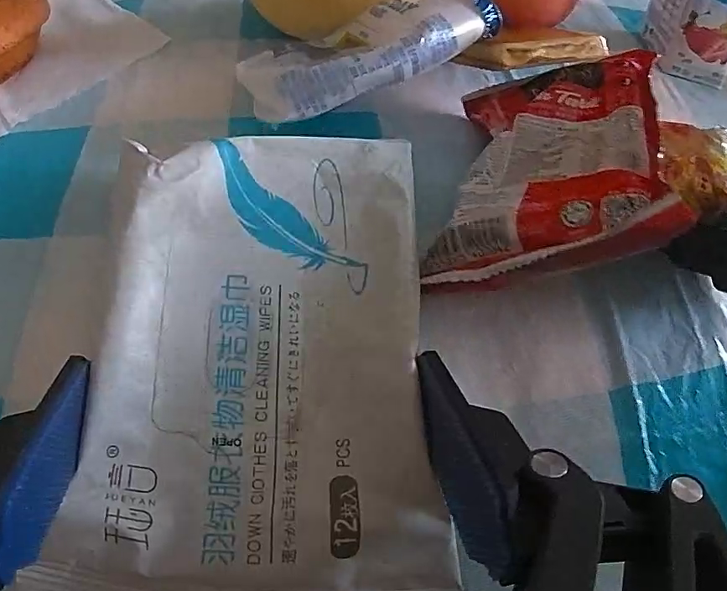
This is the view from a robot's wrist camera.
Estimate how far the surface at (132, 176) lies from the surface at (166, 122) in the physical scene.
2.5 in
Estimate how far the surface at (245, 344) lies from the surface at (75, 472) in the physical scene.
1.9 in
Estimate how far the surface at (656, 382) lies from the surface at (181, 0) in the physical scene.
10.6 in
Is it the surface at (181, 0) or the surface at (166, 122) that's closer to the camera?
The surface at (166, 122)
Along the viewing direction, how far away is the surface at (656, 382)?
5.4 in
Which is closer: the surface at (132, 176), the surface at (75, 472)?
The surface at (75, 472)
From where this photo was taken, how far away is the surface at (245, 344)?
4.5 in
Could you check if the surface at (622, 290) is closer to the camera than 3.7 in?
No
